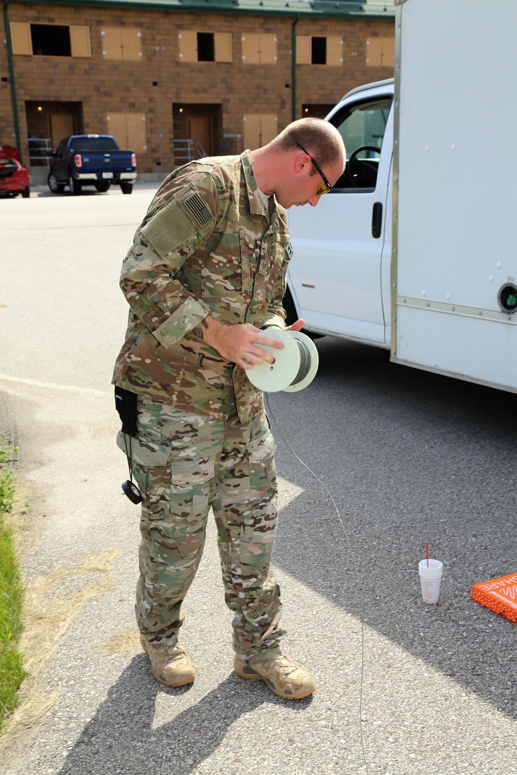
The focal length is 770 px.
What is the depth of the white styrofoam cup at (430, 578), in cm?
318.9
